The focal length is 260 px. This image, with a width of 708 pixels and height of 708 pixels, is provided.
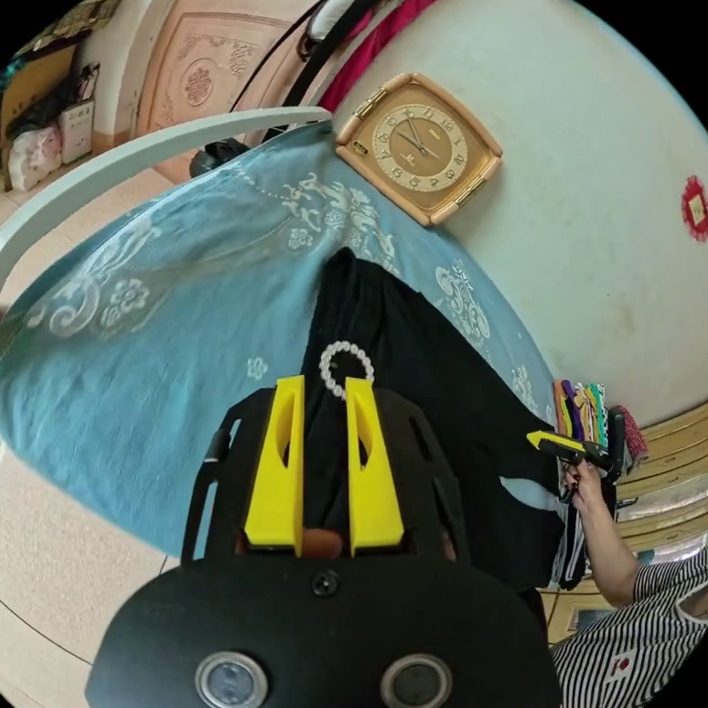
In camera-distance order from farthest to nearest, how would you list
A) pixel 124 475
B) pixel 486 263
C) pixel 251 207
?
pixel 486 263
pixel 251 207
pixel 124 475

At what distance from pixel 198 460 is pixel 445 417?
387 millimetres

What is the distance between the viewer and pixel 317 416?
0.29m

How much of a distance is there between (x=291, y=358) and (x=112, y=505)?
0.26 m

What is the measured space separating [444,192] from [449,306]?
0.41m

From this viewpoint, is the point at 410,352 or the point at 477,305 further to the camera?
the point at 477,305

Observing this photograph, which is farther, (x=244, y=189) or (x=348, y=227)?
(x=348, y=227)

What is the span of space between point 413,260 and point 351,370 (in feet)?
1.44

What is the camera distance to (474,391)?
0.56 m

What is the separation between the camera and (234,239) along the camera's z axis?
13.38 inches

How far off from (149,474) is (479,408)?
2.016 ft

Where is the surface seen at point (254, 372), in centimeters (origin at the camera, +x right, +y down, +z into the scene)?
(-11.3, 2.0, 28.0)

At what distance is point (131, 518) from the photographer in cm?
14.4

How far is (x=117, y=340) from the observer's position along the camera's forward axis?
0.19 metres

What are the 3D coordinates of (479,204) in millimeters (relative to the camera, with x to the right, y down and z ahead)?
(481, -570, 837)

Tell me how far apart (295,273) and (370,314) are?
13.1 centimetres

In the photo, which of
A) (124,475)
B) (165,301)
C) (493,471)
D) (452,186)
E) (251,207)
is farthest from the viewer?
(452,186)

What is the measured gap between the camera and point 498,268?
1004mm

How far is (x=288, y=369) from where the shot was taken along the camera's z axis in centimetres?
30.9

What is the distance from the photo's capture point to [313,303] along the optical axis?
0.38 meters

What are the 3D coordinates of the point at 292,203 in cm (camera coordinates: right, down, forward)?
(-11.2, -29.8, 45.4)

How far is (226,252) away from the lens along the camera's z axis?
322 millimetres

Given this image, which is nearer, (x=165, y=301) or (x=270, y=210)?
(x=165, y=301)
